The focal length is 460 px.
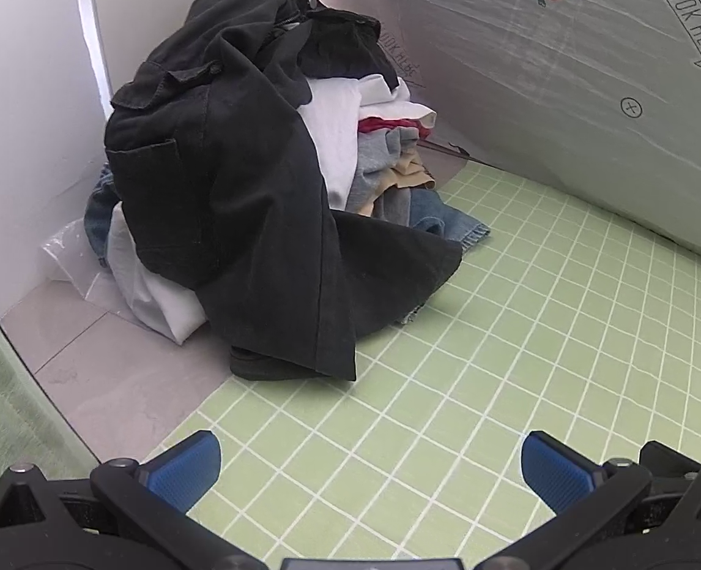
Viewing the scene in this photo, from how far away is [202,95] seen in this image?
37.5cm

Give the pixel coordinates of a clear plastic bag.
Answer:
[72,261]

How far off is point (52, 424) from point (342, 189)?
0.332m

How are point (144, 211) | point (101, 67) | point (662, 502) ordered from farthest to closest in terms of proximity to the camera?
point (101, 67) → point (144, 211) → point (662, 502)

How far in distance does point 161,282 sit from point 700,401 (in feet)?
1.979

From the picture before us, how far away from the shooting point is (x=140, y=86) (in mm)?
387

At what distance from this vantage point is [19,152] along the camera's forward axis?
1.496 ft

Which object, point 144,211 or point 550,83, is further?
point 550,83

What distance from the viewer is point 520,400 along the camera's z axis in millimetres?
388

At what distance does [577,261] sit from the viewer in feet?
1.777

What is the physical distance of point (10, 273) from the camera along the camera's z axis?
1.636 ft

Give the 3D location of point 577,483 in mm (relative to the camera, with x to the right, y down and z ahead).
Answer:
(54, 47, 90)

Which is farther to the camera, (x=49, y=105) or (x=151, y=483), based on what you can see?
(x=49, y=105)

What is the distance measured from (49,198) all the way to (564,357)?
67.8cm

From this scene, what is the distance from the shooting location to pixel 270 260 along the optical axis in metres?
0.392

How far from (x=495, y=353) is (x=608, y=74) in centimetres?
39.5

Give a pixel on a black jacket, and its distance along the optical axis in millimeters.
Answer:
(225,200), 400 millimeters

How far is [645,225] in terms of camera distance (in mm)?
591

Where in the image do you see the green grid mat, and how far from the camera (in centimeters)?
[494,371], 41.5 centimeters

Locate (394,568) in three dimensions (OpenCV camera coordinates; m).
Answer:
(0.006, 0.041, 0.056)
